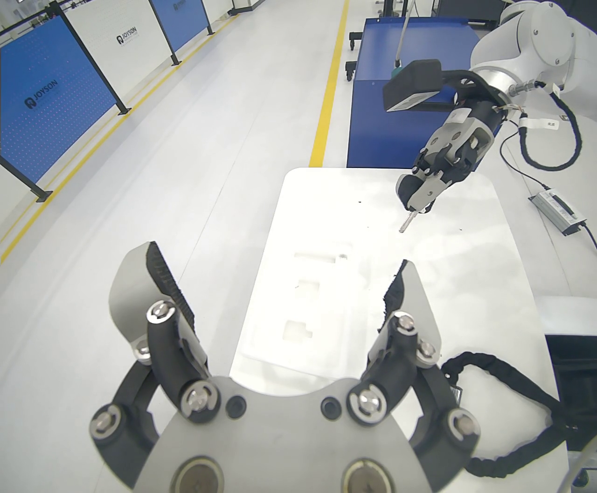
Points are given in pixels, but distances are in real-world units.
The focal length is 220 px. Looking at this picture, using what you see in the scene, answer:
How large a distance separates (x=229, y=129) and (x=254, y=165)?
65.6 cm

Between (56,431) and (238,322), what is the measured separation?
1022 mm

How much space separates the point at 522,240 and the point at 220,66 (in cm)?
382.0

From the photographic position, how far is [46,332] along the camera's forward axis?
1.23 m

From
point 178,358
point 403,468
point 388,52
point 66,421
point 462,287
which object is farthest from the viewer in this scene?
point 66,421

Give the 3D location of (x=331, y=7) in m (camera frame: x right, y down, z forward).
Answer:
(0.881, -4.589, 3.890)

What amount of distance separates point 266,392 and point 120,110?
365.3 centimetres

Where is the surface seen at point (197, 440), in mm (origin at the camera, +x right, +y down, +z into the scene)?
(-22, 47, 53)

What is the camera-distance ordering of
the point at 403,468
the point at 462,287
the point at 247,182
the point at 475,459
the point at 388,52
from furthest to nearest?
the point at 247,182, the point at 388,52, the point at 462,287, the point at 475,459, the point at 403,468

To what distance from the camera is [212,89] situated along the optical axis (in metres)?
2.61

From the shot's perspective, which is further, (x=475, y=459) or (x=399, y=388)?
(x=475, y=459)

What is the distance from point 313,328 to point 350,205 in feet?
1.20

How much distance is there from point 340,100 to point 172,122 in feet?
5.72

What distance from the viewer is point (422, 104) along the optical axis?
1.803 feet

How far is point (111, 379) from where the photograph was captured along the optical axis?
1.04m

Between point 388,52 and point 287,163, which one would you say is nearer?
point 388,52

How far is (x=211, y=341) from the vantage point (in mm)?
1082

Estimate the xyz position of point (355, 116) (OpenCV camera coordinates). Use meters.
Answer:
(0.206, -0.392, 0.644)

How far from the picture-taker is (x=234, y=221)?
1461 millimetres

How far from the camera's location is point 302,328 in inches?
17.23

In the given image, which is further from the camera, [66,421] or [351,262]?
[66,421]

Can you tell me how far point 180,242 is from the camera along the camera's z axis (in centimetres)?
143.5

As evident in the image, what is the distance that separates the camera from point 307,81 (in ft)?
7.62
